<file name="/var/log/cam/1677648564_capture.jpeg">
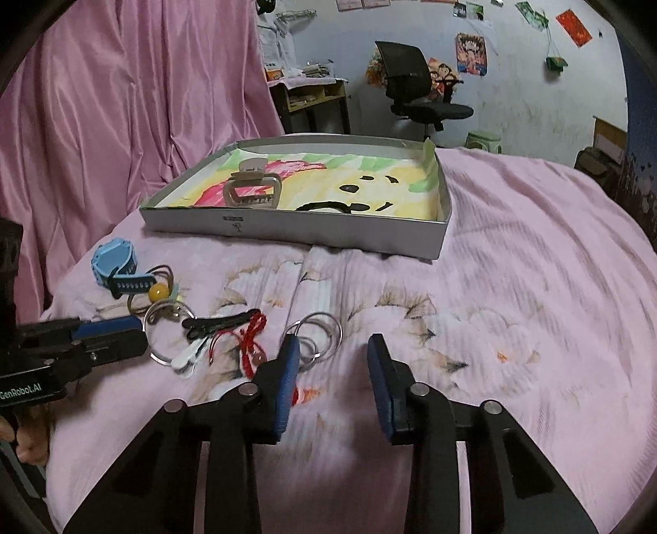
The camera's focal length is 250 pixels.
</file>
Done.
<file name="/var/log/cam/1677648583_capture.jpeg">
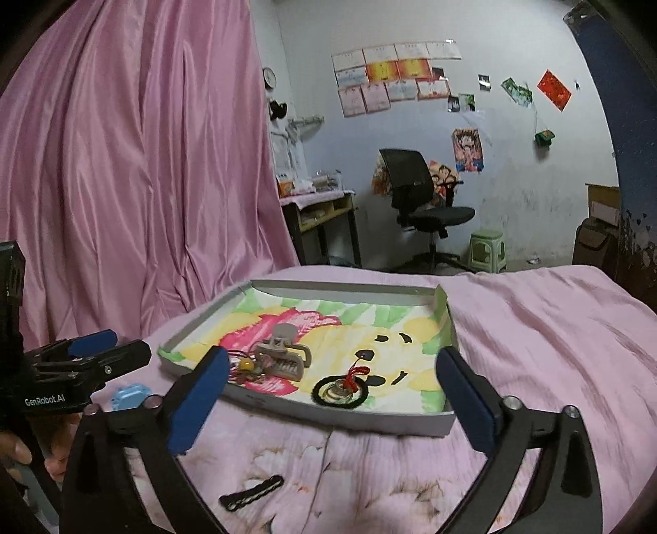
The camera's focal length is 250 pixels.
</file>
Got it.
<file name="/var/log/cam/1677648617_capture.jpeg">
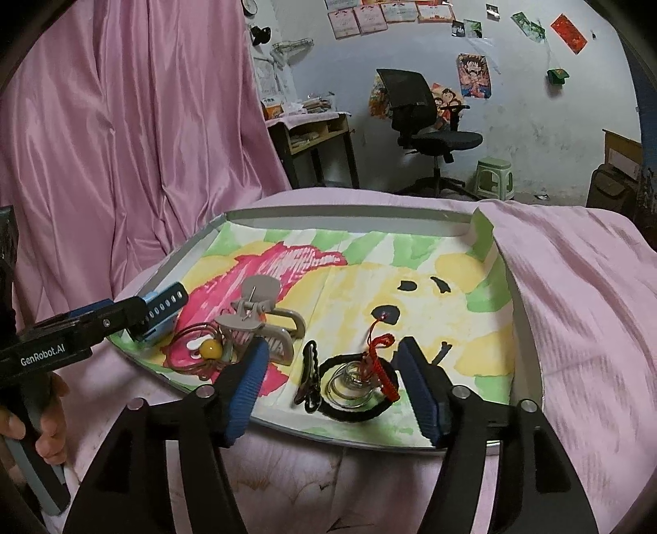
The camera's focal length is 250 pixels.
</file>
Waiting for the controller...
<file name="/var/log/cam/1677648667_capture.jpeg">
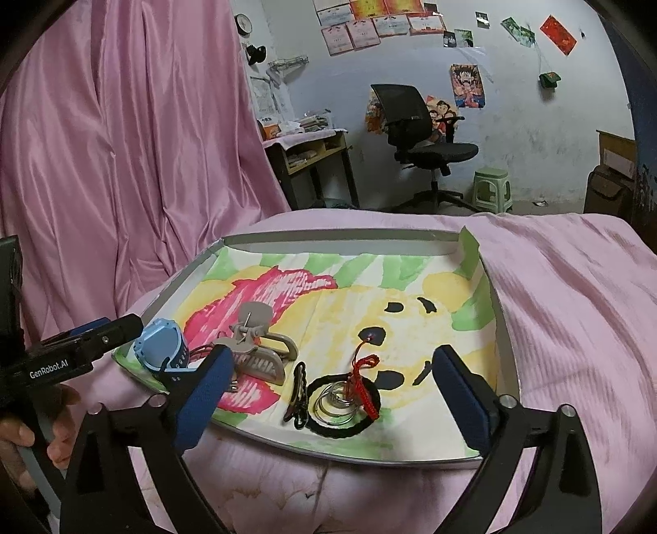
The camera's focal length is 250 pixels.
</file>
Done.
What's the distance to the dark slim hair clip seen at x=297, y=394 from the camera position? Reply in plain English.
0.167 m, roughly.
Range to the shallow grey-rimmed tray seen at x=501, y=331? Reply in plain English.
I'd say 0.152 m.
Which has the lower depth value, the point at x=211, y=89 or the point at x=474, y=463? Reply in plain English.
It looks like the point at x=474, y=463 is nearer.
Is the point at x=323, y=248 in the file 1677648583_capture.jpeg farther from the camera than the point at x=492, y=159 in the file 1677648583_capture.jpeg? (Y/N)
Y.
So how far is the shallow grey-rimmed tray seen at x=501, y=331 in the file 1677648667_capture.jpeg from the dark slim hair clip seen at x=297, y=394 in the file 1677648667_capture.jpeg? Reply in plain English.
Best guess: 0.158 m.
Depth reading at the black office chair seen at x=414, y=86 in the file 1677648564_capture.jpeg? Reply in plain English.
Its depth is about 1.240 m.
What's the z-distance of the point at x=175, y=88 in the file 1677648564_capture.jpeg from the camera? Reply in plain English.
Approximately 0.613 m.
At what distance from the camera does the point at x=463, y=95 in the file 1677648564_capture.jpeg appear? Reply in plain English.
Roughly 1.375 m from the viewpoint.
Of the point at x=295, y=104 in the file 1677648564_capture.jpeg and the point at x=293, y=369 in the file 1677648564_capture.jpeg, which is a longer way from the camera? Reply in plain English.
The point at x=295, y=104 in the file 1677648564_capture.jpeg is deeper.
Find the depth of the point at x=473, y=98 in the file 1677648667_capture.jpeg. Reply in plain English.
The camera is 1.306 m from the point at x=473, y=98 in the file 1677648667_capture.jpeg.
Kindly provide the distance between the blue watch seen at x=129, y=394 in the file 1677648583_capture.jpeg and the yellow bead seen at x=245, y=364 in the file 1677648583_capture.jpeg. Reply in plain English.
About 0.144 m.
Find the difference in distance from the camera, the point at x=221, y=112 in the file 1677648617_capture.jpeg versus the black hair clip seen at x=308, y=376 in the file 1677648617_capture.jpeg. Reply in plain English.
By about 0.616 m.
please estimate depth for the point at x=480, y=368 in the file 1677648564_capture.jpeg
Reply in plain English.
It's 0.112 m away.
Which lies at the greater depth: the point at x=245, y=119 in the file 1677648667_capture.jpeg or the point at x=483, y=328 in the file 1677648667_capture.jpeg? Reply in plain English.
The point at x=245, y=119 in the file 1677648667_capture.jpeg is farther.
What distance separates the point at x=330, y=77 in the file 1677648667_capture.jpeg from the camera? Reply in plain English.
About 1.522 m.
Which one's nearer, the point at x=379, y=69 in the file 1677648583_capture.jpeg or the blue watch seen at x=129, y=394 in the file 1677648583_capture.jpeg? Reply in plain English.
The blue watch seen at x=129, y=394 in the file 1677648583_capture.jpeg is the nearer one.
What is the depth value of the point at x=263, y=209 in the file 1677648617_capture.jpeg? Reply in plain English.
About 0.336 m.
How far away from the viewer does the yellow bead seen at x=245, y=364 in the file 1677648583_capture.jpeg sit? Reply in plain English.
The camera is 0.253 m from the yellow bead seen at x=245, y=364 in the file 1677648583_capture.jpeg.
